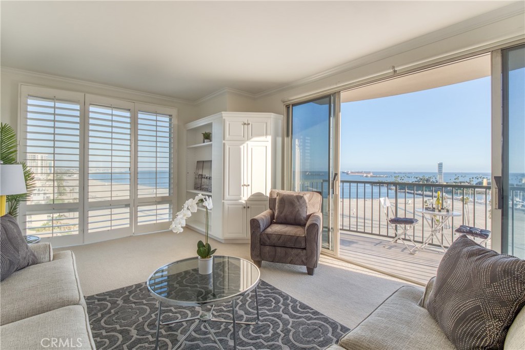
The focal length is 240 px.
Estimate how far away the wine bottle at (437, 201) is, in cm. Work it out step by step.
Edges: (439, 190), (437, 210)
Actual size ≈ 30.9 cm
Size in the image = √((439 - 437)² + (210 - 190)²) = 20 px
Distance = focal length · actual size / size in the image = 240 · 30.9 / 20 = 370.8 cm
